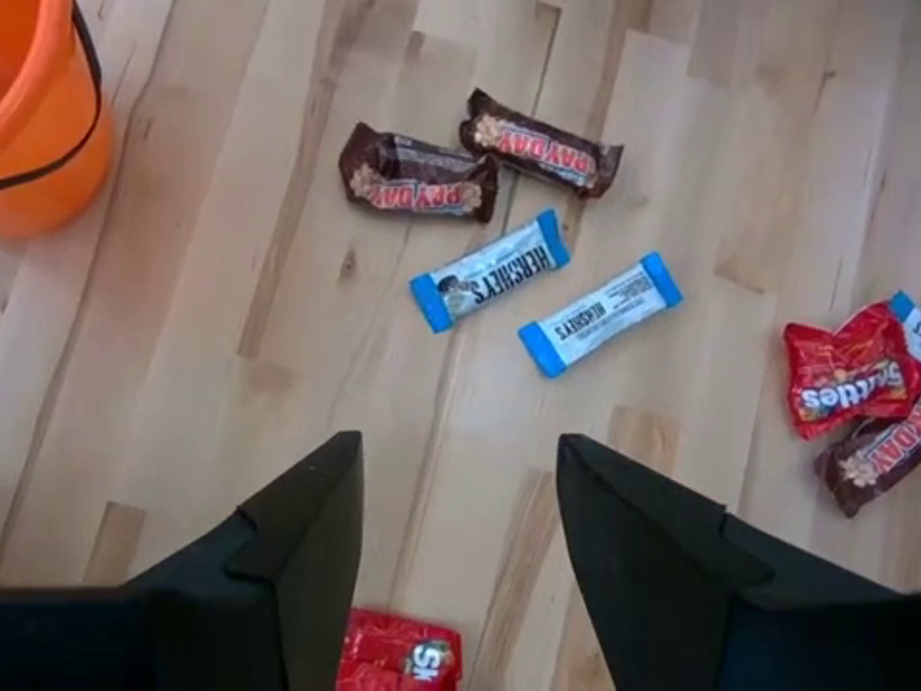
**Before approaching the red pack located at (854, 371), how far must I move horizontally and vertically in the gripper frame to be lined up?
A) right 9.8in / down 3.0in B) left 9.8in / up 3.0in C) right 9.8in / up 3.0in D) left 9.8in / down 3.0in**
A) right 9.8in / down 3.0in

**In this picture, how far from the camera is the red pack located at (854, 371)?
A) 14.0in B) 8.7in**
A) 14.0in

